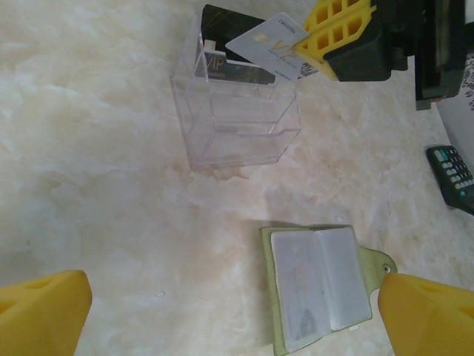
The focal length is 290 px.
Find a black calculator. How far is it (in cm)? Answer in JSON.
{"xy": [453, 174], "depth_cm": 52.9}
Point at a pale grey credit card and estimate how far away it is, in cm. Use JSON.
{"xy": [267, 44], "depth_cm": 22.0}
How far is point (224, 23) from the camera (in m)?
0.246
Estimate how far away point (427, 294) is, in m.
0.074
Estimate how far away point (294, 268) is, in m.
0.265
